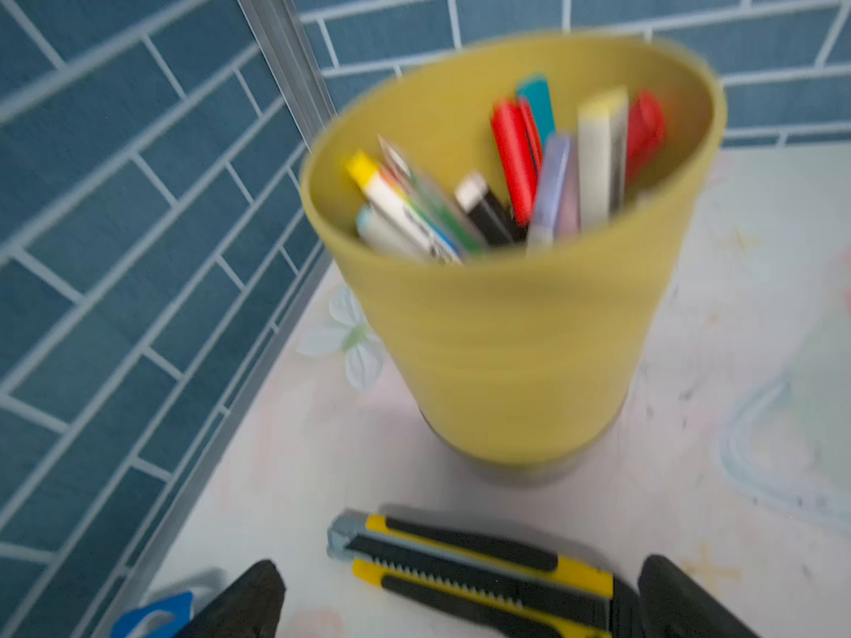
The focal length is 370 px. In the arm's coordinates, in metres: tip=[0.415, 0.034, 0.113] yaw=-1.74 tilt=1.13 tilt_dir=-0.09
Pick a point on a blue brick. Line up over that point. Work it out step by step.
Blue brick: at (55, 506)
Spot straight below the gripper: (491, 600)
Error right in the image ≈ -0.270 m
Error up in the image ≈ 0.051 m
Image right, in the arm's axes = (cos(yaw), sin(yaw)) = (cos(-1.74), sin(-1.74)) = (-0.168, -0.986)
Image up, in the arm's axes = (-sin(yaw), cos(yaw)) = (0.986, -0.168)
Move = error right * image right + error up * image up = -0.270 * (-0.168, -0.986) + 0.051 * (0.986, -0.168) = (0.096, 0.258) m
Goal = tip + move = (0.415, 0.034) + (0.096, 0.258) = (0.511, 0.292) m
Distance to move = sqrt(0.096^2 + 0.258^2) = 0.275 m
Lined up to begin with (within 0.02 m)? 0.275 >= 0.02, so no
